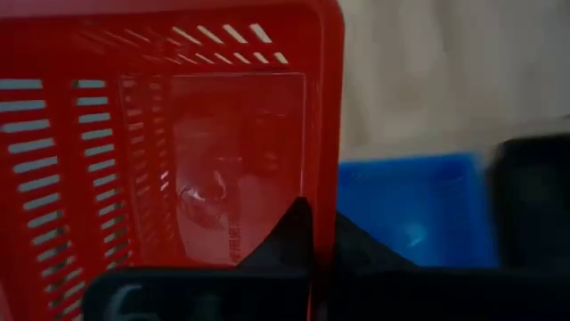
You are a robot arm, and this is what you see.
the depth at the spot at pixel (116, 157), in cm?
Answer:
Around 18.8 cm.
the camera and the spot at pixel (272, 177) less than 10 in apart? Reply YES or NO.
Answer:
YES.
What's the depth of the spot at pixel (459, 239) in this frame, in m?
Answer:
0.250 m from the camera.
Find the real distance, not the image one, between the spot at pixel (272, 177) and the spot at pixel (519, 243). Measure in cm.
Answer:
They're about 24.6 cm apart.
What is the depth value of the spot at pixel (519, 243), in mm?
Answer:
The depth is 264 mm.
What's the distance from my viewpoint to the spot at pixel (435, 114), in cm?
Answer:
It's about 35.1 cm away.
